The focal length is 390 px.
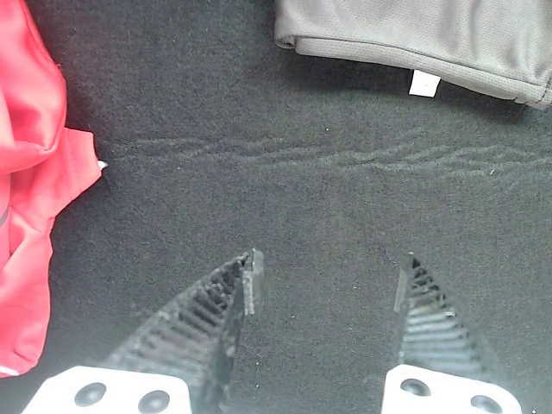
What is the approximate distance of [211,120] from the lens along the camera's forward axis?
219 millimetres

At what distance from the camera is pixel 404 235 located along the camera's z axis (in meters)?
0.23

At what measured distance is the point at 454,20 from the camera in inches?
7.28

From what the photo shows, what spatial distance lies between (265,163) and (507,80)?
12.9 centimetres

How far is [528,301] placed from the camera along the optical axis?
0.24 m

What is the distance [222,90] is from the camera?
0.713ft

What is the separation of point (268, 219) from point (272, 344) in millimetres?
77

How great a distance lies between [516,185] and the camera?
0.23 m

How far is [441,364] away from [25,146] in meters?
0.19

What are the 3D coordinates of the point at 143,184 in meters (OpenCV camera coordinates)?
(-0.072, -0.010, 0.222)

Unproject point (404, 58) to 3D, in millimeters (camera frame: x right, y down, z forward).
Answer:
(63, -68, 186)

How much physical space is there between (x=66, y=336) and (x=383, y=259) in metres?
0.19

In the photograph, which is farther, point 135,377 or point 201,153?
point 201,153

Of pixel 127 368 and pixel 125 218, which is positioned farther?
pixel 125 218

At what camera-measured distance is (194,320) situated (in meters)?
0.10

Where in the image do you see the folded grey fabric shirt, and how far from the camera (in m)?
[414, 35], 0.184 m

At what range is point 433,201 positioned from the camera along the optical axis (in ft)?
0.76
